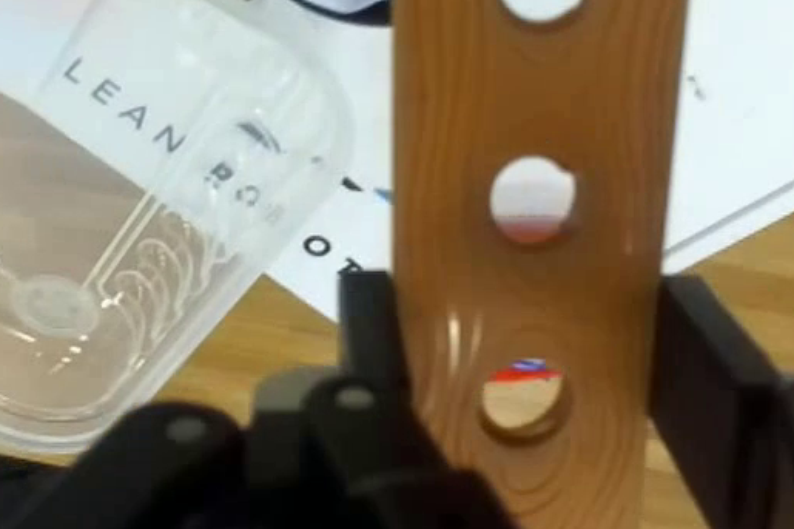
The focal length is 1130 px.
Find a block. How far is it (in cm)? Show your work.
Location: (540, 91)
Endpoints: (394, 148), (673, 158)
Span in pixels = sqrt((673 - 394)^2 + (158 - 148)^2) = 279 px
True span: about 3.9 cm
Depth = focal length * true span / span in pixels = 1130 * 3.9 / 279 = 15.8 cm
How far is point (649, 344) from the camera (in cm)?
16.5
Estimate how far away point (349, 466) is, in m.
0.112
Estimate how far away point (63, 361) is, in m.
0.449
